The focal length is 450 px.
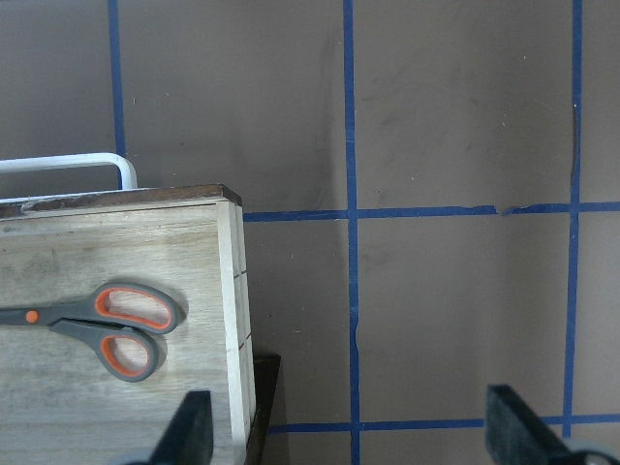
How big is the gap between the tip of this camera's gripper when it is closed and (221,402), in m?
0.242

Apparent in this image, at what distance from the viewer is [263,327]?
1.617 ft

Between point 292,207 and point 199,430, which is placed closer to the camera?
point 199,430

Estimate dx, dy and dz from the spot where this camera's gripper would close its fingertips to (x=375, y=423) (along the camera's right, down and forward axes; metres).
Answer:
(0.060, 0.155, 0.343)

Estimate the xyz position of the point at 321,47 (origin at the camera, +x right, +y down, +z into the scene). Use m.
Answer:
(0.010, -0.192, 0.464)

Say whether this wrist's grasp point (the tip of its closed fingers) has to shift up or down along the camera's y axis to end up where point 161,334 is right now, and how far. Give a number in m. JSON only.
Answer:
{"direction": "down", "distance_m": 0.025}

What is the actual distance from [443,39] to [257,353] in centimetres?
38.6

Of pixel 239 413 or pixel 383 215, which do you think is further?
pixel 383 215

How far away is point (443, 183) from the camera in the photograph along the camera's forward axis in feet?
1.565

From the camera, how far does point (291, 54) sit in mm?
464

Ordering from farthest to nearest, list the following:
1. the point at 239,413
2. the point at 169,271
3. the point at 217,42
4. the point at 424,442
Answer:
the point at 424,442 → the point at 217,42 → the point at 169,271 → the point at 239,413

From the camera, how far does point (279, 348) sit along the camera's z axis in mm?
495

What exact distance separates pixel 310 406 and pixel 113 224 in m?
0.291

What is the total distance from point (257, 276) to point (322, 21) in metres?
0.274

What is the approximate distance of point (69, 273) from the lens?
37.3 centimetres

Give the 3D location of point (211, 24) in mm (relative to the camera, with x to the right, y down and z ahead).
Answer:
(-102, -215, 461)

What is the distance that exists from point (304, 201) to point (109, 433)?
0.910 ft

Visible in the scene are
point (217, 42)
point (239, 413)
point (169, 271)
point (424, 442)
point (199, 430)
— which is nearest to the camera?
point (199, 430)

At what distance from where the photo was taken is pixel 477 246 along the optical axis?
48.3cm

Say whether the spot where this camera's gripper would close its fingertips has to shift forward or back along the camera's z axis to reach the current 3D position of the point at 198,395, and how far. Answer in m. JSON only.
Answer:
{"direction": "back", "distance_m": 0.021}

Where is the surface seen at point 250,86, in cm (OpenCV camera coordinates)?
(-6.3, -15.4, 46.8)

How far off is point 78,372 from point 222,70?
316mm

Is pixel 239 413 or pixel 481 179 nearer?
pixel 239 413

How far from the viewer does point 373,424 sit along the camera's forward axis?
0.503 metres

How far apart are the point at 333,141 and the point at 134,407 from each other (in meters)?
0.311

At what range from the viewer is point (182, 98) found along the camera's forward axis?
0.469 metres

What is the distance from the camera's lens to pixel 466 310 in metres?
0.490
